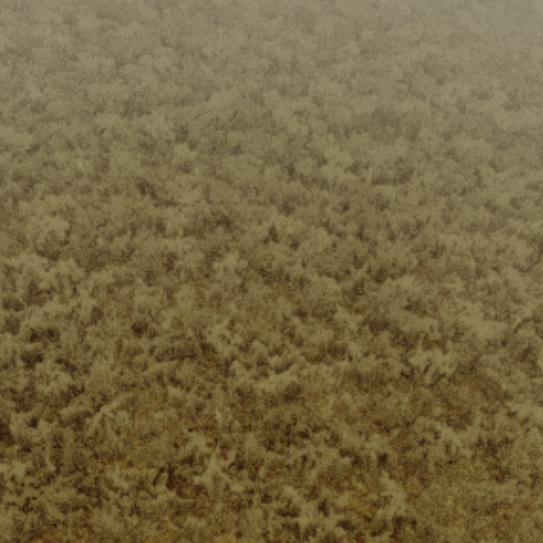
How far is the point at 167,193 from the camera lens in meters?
10.6

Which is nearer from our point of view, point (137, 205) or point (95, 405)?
point (95, 405)

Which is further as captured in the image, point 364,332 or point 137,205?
point 137,205

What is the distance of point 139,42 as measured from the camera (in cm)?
1423

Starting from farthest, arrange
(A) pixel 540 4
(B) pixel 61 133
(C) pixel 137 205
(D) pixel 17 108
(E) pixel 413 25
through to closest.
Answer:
(A) pixel 540 4, (E) pixel 413 25, (D) pixel 17 108, (B) pixel 61 133, (C) pixel 137 205

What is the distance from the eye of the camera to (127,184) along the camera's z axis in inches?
428

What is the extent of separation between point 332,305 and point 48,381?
12.7 ft

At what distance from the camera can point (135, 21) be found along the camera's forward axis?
14663 mm

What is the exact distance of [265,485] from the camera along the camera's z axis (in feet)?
21.8

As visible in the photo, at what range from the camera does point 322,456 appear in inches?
268

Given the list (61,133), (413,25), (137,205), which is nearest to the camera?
(137,205)

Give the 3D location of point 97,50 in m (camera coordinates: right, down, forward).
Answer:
(-3.90, -5.02, 14.06)

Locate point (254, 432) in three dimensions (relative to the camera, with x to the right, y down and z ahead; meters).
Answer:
(-0.18, 1.89, 7.11)

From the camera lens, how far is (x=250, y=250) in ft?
30.1

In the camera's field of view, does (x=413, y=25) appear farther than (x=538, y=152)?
Yes

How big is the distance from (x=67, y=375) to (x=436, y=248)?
20.5 ft

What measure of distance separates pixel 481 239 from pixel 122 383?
6.19 metres

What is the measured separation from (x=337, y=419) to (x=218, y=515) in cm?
173

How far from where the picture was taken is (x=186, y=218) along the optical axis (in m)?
10.1

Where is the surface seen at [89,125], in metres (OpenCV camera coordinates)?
(-3.30, -2.68, 11.40)

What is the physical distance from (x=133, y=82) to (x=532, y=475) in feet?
34.9

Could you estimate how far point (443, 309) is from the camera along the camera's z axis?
27.9 ft

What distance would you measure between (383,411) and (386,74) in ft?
31.0
